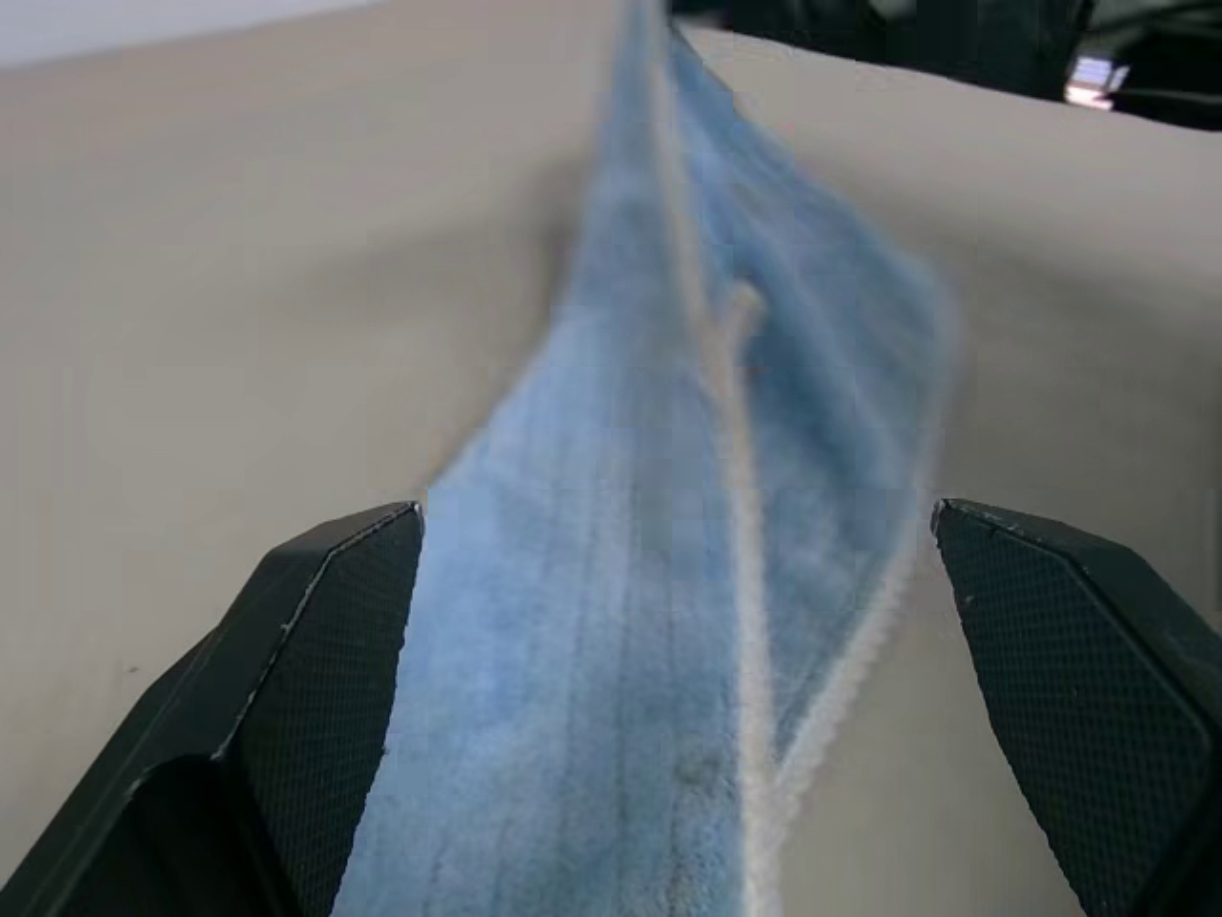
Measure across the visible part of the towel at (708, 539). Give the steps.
Physical size ≈ 12.9 cm
Edges: (467, 447), (891, 609)
Apparent size = √((891 − 467)² + (609 − 447)²) = 454 px
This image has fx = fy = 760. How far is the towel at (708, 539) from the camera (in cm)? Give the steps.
Depth = focal length × physical size ÷ apparent size = 760 × 12.9 ÷ 454 = 21.6 cm
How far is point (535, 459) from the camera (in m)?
0.222
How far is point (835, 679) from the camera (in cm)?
17.7
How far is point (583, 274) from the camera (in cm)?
30.2
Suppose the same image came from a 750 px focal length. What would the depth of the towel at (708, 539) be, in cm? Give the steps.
Depth = focal length × physical size ÷ apparent size = 750 × 12.9 ÷ 454 = 21.3 cm
